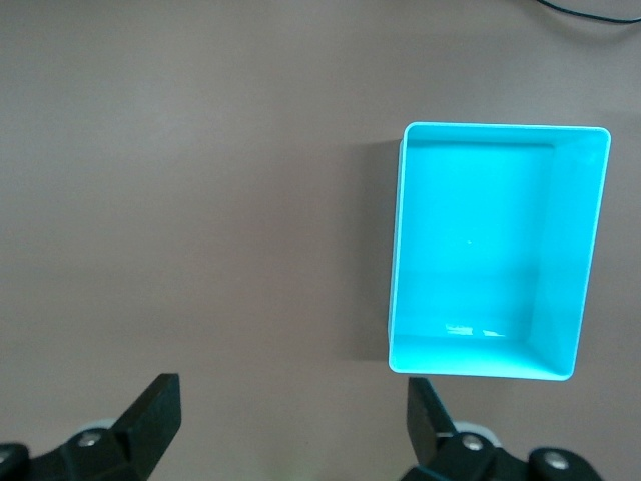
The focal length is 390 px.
**What's the camera depth reading for the surface at x=466, y=16?**
Approximately 52.2 cm.

**Estimate the real-world distance between the surface at x=466, y=16 and the surface at x=364, y=335.**
I'd say 48.0 cm.

**Let me know the depth of the surface at x=170, y=111.**
Close to 56.3 cm.

